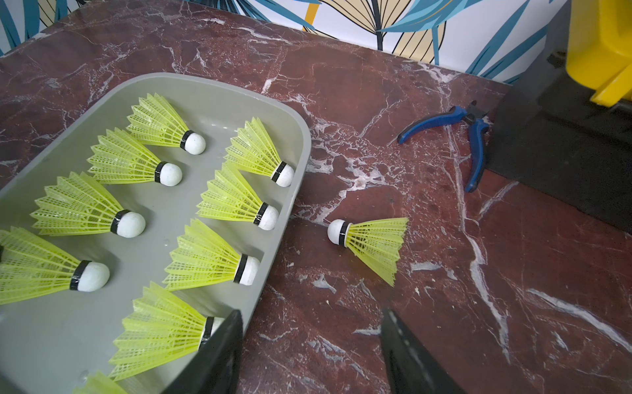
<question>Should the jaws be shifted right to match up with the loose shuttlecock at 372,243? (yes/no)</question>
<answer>Yes.</answer>
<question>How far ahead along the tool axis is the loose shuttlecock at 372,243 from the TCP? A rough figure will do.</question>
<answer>0.11 meters.</answer>
